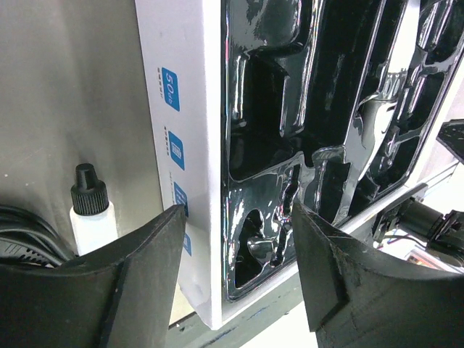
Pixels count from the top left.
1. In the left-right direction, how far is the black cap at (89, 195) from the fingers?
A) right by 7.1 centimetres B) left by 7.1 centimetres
B
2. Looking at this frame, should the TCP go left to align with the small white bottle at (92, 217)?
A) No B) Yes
B
